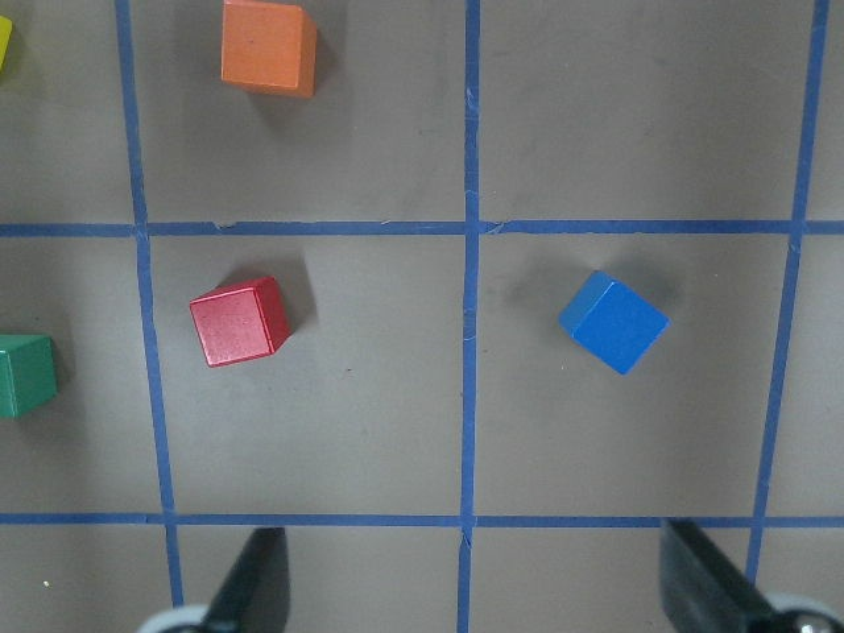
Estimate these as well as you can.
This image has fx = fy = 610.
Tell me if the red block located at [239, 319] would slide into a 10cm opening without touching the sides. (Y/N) Y.
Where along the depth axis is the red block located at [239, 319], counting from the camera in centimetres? 41.9cm.
